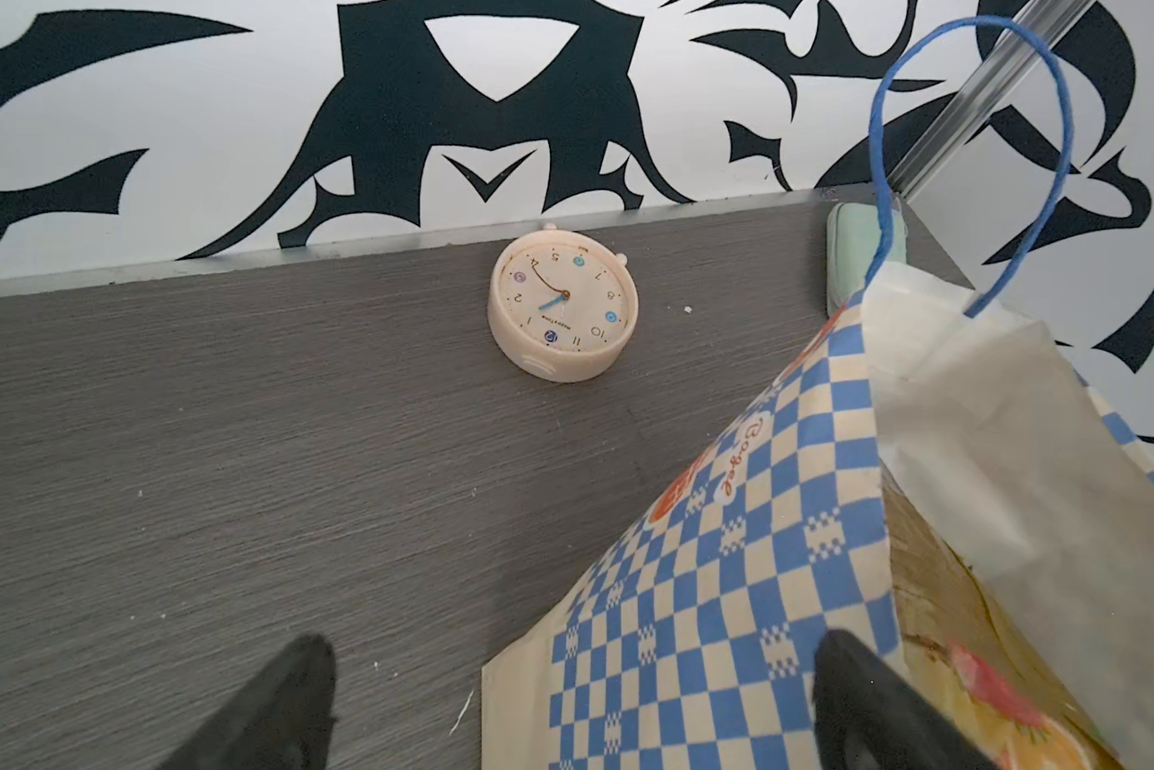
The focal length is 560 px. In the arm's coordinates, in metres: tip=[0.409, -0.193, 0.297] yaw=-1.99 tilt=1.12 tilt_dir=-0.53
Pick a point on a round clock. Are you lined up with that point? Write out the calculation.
Round clock: at (562, 292)
Going straight down, the gripper lands at: (451, 756)
Gap right in the picture ~ 0.054 m
Gap up in the picture ~ 0.297 m
Picture right, in the arm's axes = (cos(yaw), sin(yaw)) = (cos(-1.99), sin(-1.99)) = (-0.407, -0.913)
Picture up, in the arm's axes = (-sin(yaw), cos(yaw)) = (0.913, -0.407)
Move = gap right * picture right + gap up * picture up = 0.054 * (-0.407, -0.913) + 0.297 * (0.913, -0.407) = (0.249, -0.170) m
New position = tip + move = (0.409, -0.193) + (0.249, -0.170) = (0.658, -0.363) m
Distance to move = sqrt(0.249**2 + (-0.170)**2) = 0.301 m
Lined up (within 0.02 m)? 0.301 >= 0.02, so no
